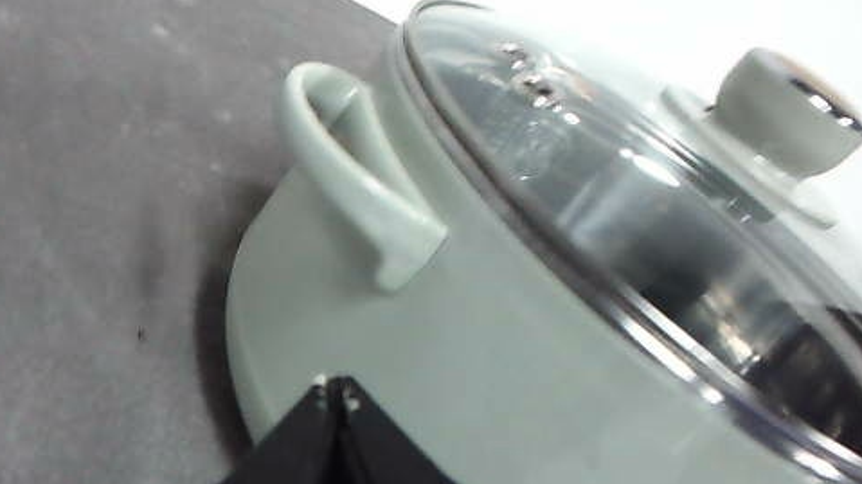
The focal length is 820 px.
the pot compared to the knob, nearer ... the pot
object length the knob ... 4 cm
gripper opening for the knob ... 3 cm
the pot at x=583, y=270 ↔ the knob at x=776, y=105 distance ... 11 cm
